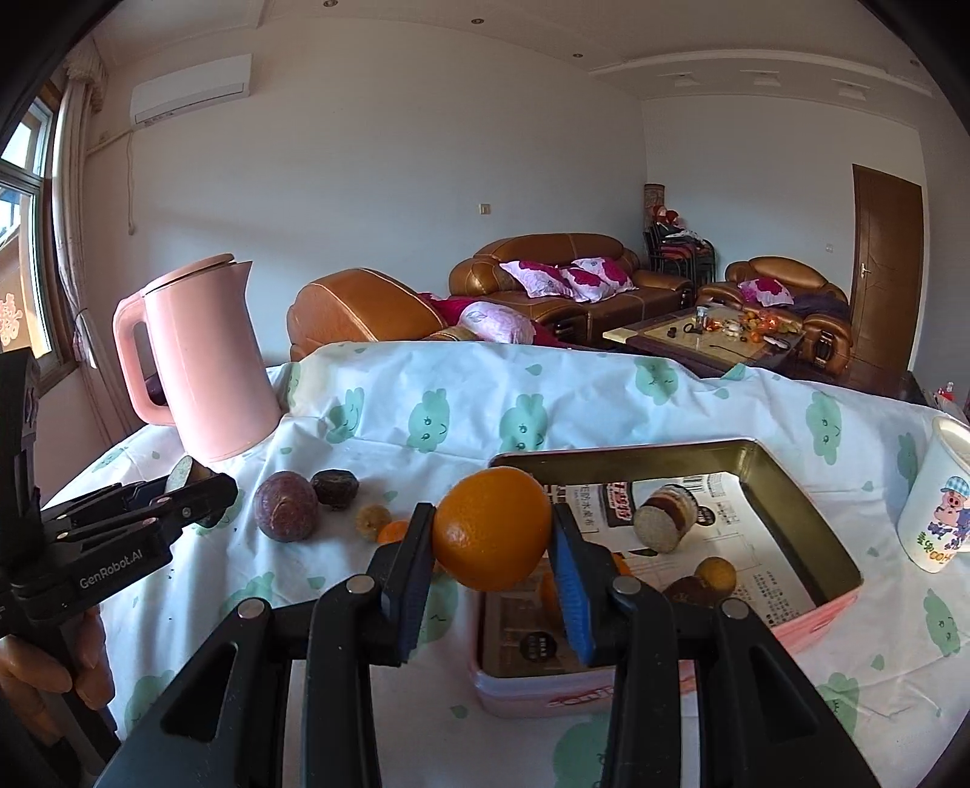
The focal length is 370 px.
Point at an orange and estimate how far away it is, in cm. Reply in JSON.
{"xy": [493, 524], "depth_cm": 10.3}
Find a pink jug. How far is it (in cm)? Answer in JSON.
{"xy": [224, 406], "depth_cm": 33.2}
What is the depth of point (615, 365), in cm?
31.3
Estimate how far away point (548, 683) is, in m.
0.108
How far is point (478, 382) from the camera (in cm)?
34.8
